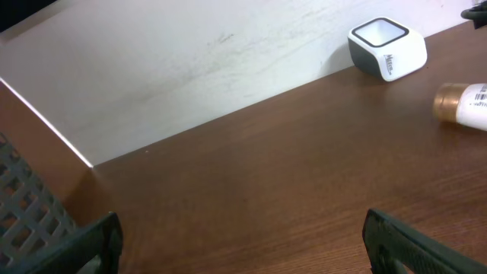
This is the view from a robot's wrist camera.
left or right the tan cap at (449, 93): right
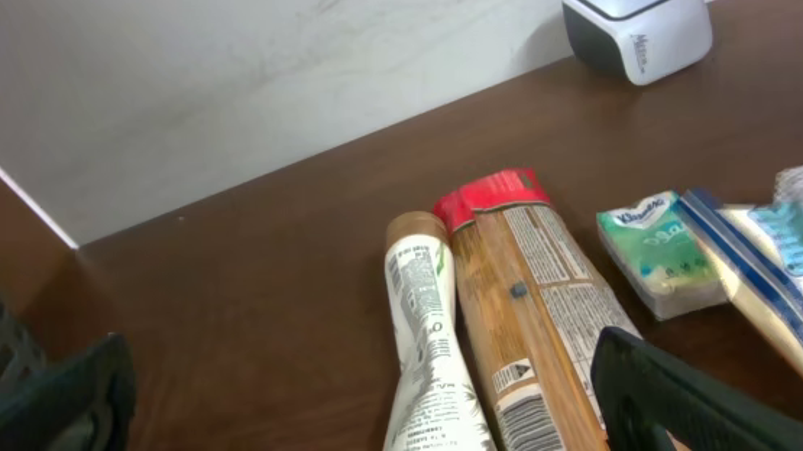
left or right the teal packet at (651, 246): right
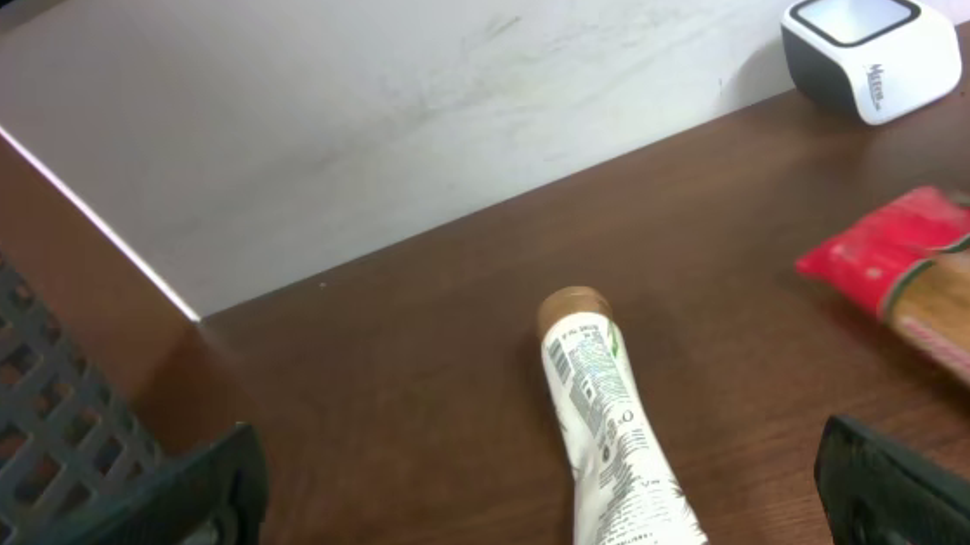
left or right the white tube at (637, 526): right
